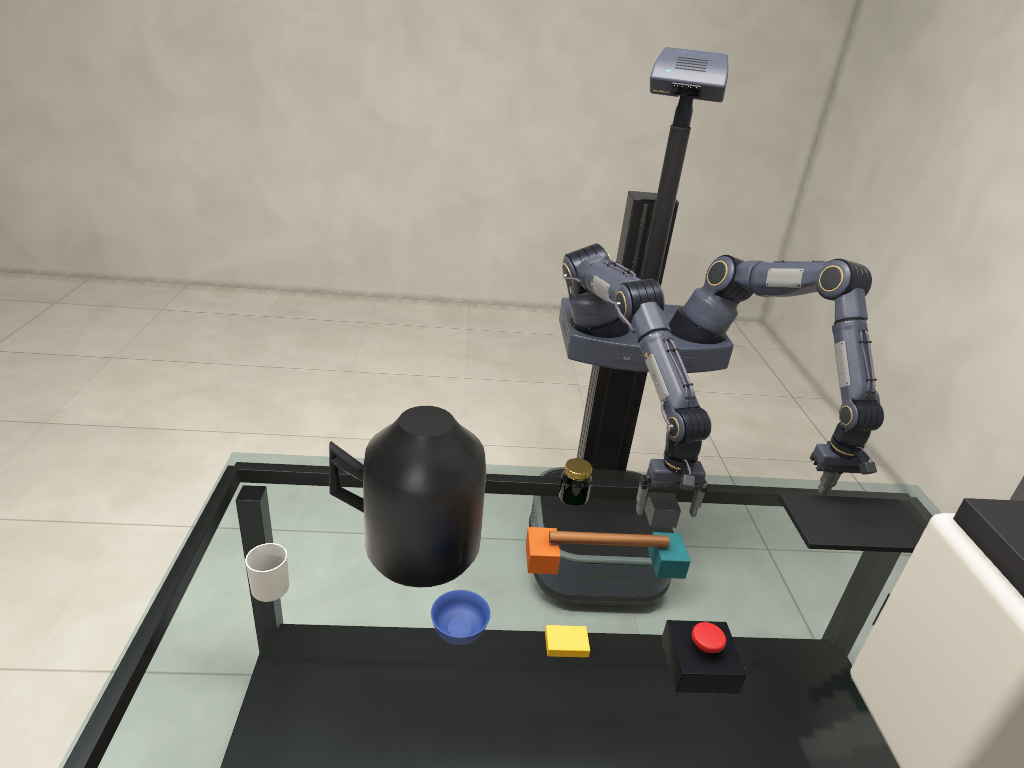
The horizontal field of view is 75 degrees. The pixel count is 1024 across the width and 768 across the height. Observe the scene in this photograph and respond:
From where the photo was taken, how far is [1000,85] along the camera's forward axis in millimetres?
2578

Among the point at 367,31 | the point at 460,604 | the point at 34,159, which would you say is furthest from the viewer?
the point at 34,159

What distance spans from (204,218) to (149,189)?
33.3 cm

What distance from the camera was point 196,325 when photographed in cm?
376.8

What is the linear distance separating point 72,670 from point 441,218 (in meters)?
2.983

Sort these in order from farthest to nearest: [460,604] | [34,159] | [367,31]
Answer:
[34,159]
[367,31]
[460,604]

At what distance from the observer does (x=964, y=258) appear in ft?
8.903

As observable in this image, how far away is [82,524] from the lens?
2.373 metres

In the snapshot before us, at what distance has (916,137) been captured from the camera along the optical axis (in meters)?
3.052

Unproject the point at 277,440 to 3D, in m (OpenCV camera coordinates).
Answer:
(-1.027, 0.248, 2.903)

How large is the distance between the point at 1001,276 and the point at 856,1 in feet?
6.446

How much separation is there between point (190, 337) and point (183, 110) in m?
1.288

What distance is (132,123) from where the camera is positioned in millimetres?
3751

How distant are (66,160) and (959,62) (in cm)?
459.3

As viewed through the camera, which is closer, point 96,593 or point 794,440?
point 96,593

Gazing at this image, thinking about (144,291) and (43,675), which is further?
(144,291)

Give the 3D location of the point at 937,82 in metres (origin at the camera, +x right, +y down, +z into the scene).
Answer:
(1.884, -1.335, 2.933)

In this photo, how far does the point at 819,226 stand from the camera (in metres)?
3.855

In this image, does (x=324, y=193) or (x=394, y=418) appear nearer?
(x=394, y=418)

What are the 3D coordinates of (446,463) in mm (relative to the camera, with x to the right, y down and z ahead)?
(-114, 138, 1153)

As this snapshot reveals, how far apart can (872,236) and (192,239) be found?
3872 millimetres

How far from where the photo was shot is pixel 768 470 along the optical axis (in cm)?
303.2

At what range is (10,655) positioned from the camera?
1909 mm
